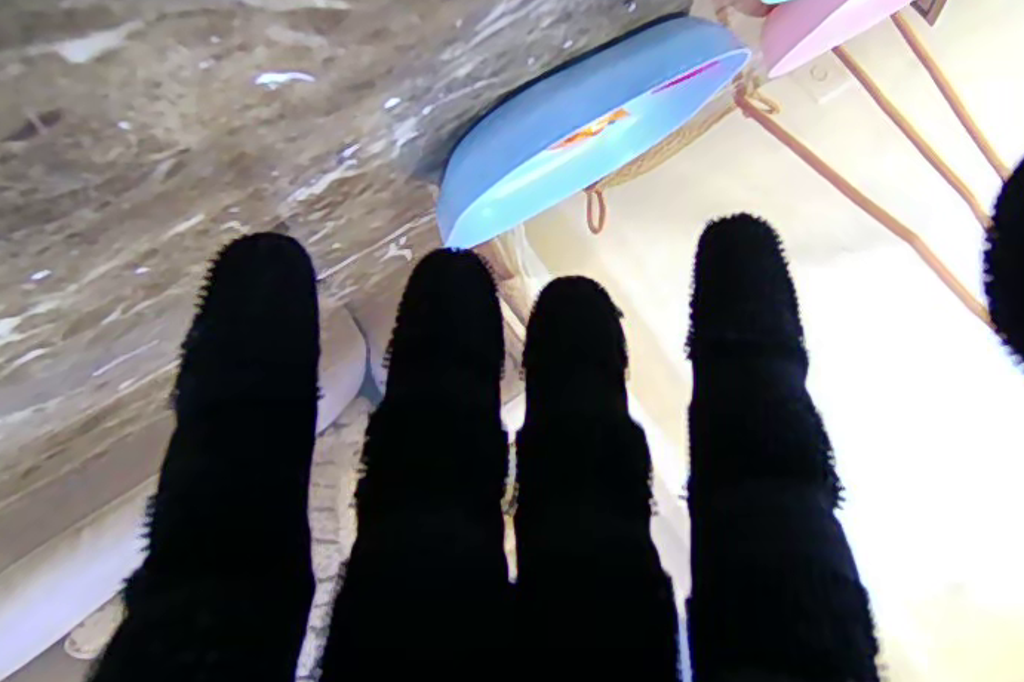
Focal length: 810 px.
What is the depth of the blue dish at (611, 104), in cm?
28.5
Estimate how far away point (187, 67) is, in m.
0.146
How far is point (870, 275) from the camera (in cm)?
67.1
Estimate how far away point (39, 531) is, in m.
0.495
